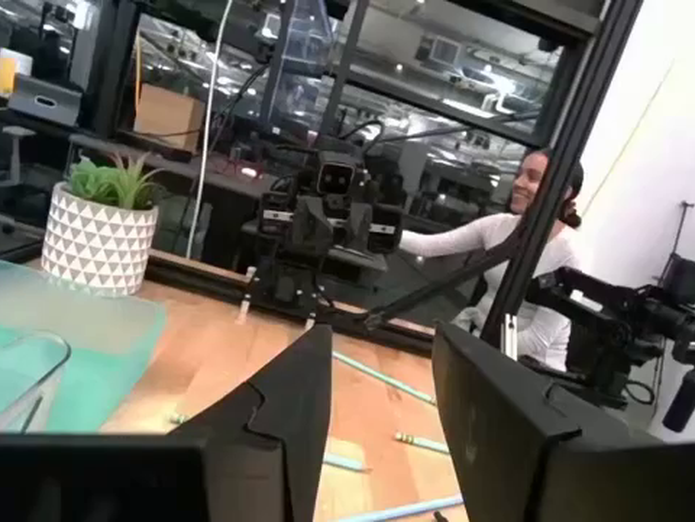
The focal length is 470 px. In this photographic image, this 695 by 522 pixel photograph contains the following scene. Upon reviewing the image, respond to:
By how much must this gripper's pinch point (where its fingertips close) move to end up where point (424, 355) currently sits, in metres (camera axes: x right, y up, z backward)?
(0.122, -0.141, -0.688)

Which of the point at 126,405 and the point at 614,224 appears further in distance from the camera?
the point at 614,224

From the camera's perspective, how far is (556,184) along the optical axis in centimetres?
73.9

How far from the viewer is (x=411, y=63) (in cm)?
328.2

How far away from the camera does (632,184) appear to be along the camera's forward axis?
2210mm

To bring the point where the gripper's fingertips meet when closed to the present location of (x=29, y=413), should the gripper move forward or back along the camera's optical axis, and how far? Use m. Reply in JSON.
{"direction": "forward", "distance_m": 0.141}

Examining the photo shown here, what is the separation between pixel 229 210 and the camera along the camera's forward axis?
1113 mm

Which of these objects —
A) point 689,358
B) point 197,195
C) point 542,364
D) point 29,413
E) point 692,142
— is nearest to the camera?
point 29,413

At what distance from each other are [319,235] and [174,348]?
0.22m

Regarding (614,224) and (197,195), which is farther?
(614,224)

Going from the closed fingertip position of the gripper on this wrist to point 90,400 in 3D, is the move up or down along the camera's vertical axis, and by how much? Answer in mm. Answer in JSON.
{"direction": "down", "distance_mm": 103}

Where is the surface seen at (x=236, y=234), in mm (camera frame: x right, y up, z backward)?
(-268, 65, -1132)

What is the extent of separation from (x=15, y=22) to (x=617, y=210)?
336.6cm

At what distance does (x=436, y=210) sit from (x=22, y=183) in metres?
2.82

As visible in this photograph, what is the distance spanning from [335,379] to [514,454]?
559 mm

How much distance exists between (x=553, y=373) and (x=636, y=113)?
1.89 meters

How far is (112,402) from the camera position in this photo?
0.41m

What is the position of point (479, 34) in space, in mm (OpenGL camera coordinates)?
(913, 1563, -3240)

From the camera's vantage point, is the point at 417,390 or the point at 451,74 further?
the point at 451,74

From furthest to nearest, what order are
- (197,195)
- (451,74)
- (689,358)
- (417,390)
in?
(451,74), (197,195), (689,358), (417,390)

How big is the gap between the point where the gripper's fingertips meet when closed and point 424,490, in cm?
38.8

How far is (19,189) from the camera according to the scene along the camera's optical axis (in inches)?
119.33

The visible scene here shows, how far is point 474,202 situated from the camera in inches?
135.85

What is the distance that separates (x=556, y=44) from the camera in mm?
3240

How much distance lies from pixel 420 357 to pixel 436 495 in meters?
0.36

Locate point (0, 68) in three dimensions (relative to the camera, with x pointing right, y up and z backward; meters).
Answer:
(-1.526, 0.844, -2.034)

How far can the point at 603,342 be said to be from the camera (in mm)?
838
